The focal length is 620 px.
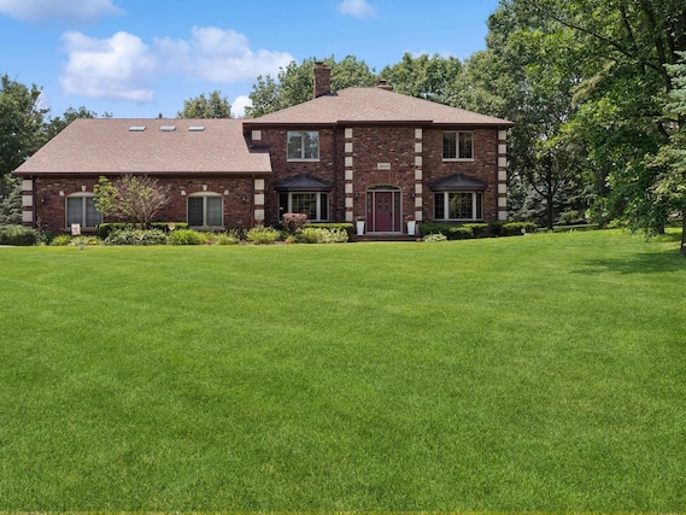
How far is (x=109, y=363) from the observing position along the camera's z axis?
24.4ft

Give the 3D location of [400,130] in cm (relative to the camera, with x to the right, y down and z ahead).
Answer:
(289, -633, 3107)

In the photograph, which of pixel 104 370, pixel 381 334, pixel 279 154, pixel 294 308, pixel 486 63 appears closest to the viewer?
pixel 104 370

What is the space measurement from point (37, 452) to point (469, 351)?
4.93 m

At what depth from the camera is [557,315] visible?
9545 millimetres

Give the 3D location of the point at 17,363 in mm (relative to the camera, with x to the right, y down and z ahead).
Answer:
(-3946, 1286, 7429)

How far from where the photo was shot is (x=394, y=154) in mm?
31097

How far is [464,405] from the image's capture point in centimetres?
623

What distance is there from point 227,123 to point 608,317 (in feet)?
96.0

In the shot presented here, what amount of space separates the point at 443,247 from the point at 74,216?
1936cm

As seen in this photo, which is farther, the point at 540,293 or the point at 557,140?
the point at 557,140

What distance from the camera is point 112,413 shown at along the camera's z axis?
20.0ft

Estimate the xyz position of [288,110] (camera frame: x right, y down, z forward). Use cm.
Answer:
(-292, -792, 3332)

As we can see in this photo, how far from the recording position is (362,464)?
5.13 m

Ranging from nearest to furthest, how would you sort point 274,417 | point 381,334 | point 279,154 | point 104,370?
point 274,417 → point 104,370 → point 381,334 → point 279,154

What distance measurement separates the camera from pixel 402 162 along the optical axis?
102ft

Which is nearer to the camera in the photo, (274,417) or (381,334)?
(274,417)

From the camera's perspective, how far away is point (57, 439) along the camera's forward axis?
5545 millimetres

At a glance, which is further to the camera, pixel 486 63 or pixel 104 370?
pixel 486 63

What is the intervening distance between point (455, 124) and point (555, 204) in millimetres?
16129

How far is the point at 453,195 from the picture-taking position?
32.2m

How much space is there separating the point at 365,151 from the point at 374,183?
5.51 feet

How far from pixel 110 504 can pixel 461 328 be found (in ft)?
17.9
